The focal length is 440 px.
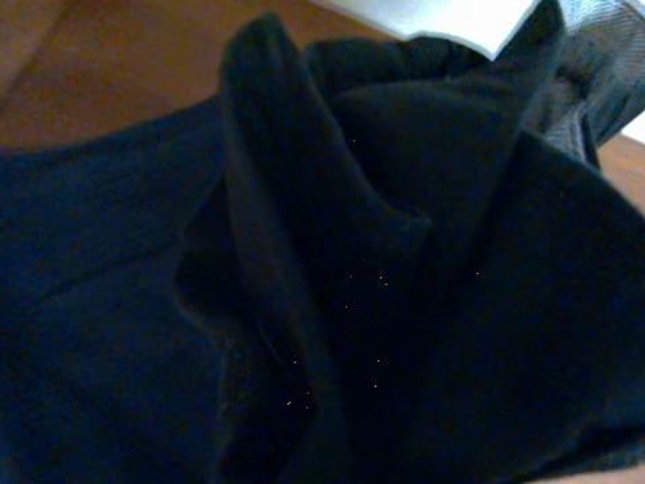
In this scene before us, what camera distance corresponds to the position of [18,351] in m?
0.328

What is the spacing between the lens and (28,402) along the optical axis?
316 millimetres

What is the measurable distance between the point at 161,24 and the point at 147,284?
0.781ft

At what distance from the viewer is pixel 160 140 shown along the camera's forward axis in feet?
1.224

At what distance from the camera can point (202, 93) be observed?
38.9 centimetres

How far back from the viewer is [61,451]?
30.8 centimetres

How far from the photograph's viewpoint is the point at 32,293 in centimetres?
34.1

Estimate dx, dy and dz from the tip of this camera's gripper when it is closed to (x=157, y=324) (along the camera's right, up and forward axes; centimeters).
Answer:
(-12.9, -2.9, 24.3)

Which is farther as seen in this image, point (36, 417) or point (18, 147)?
point (18, 147)

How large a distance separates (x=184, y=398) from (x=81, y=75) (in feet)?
0.949

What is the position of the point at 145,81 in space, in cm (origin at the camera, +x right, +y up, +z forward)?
(-15.4, 14.1, 39.0)

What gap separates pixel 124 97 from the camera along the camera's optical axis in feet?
1.268

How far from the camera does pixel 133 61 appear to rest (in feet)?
1.295

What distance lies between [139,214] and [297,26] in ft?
0.732

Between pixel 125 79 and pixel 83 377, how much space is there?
9.79 inches

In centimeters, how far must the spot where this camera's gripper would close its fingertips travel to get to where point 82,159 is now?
35.3

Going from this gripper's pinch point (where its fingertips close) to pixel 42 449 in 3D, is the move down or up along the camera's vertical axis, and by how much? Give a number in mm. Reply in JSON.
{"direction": "down", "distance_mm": 108}

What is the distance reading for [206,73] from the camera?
393 mm

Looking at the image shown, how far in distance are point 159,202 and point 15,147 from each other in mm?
131

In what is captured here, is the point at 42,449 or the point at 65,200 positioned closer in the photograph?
the point at 42,449

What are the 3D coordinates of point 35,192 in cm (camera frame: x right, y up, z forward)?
(-23.0, 3.9, 36.1)

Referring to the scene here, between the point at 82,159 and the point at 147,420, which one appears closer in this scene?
the point at 147,420

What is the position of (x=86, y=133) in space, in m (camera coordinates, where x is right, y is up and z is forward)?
(-0.198, 0.091, 0.378)

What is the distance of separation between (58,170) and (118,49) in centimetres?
12.3
